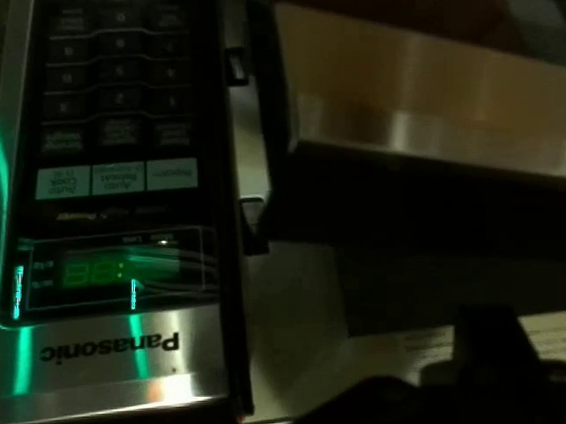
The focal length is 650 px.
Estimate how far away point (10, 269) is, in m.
0.234
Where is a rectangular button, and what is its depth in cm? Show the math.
Location: (63, 182)
Opposite edges: (37, 184), (89, 180)
Size in pixels = sqrt((89 - 37)**2 + (184 - 180)**2) = 52 px
Actual size ~ 2.0 cm
Distance from the camera = focal length * actual size / size in pixels = 650 * 2.0 / 52 = 25.0 cm
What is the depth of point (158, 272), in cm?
23.9
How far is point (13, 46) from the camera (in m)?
0.291
